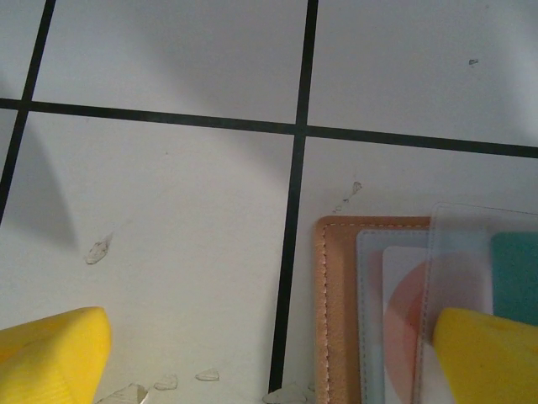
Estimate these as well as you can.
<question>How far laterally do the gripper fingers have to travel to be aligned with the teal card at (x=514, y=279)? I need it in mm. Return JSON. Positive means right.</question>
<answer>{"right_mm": 73}</answer>
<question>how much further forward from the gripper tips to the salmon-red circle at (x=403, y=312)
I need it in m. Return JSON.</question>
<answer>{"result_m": 0.008}</answer>
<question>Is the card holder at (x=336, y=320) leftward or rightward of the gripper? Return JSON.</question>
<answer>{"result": "right"}</answer>
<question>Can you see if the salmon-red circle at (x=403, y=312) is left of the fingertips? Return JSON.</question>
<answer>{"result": false}</answer>
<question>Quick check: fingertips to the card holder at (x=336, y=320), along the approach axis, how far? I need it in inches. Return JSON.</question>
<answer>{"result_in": 0.3}</answer>
